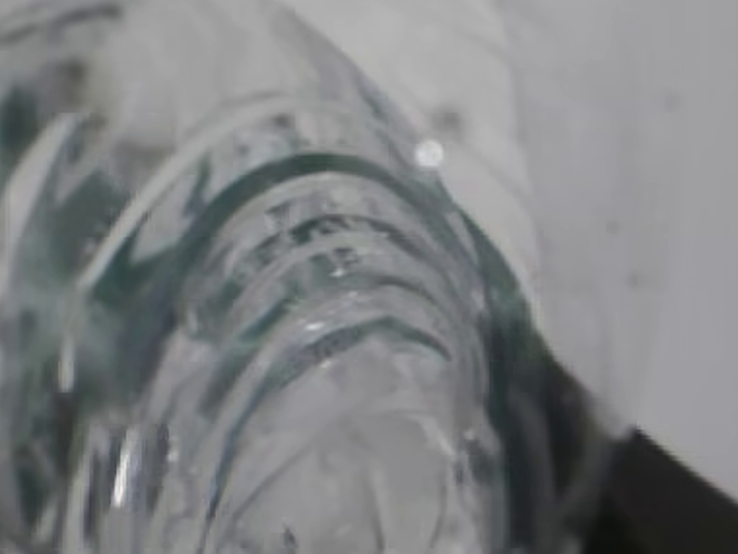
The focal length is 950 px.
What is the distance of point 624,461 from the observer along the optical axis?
0.089m

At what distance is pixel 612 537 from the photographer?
76 millimetres

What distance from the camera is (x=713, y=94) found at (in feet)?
1.402

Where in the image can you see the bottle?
(259, 323)

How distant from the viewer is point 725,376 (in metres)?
0.453

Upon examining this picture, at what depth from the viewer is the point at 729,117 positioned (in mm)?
427

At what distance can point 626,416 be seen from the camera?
1.492ft

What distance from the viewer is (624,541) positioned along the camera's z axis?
7.5 cm
